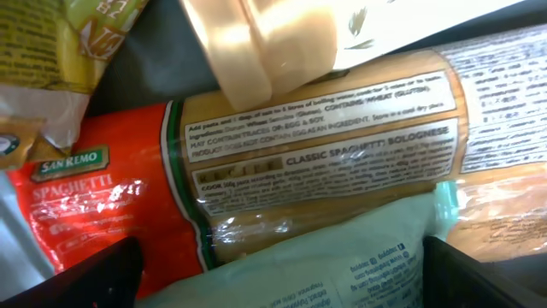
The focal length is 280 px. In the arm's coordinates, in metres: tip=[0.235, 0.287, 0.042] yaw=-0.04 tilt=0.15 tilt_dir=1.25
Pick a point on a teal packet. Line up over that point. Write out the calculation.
Teal packet: pixel (346, 266)
Spot straight below the gripper: (271, 252)
Gap right in the picture ≈ 0.020 m
Gap up in the picture ≈ 0.009 m, after correcting for the viewing angle (in raw pixels, the point is below the landing spot)
Picture right, in the arm's axes = (cos(yaw), sin(yaw)) = (cos(-0.04), sin(-0.04)) = (0.999, -0.040)
Picture up, in the arm's axes = (-sin(yaw), cos(yaw)) = (0.040, 0.999)
Move = gap right · picture right + gap up · picture up = 0.020 · (0.999, -0.040) + 0.009 · (0.040, 0.999) = (0.020, 0.008) m
New position = tip + move = (0.235, 0.287) + (0.020, 0.008) = (0.255, 0.295) m
Distance to move = √(0.020² + 0.008²) = 0.022 m
Already lined up (within 0.02 m)? 0.022 ≥ 0.02, so no
